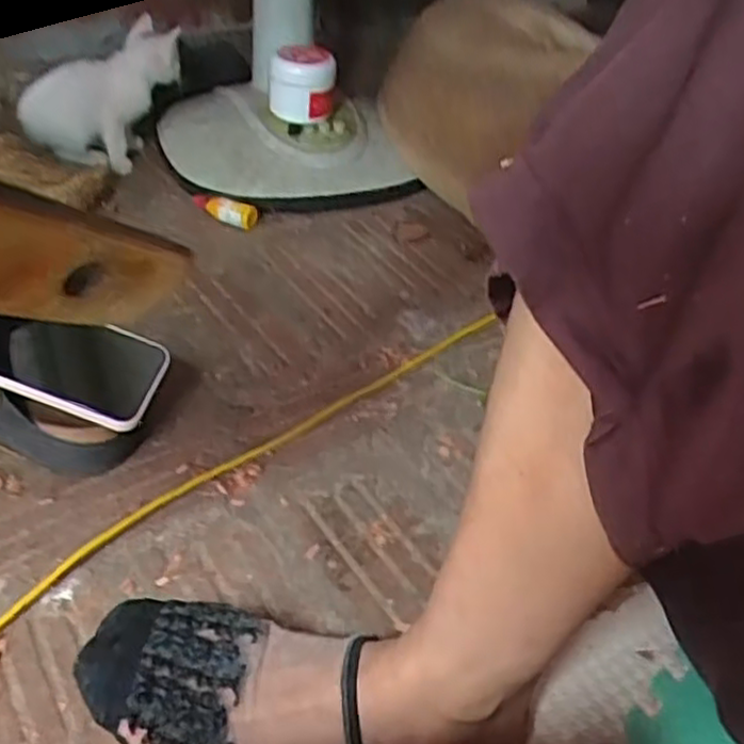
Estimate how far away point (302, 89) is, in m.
0.802
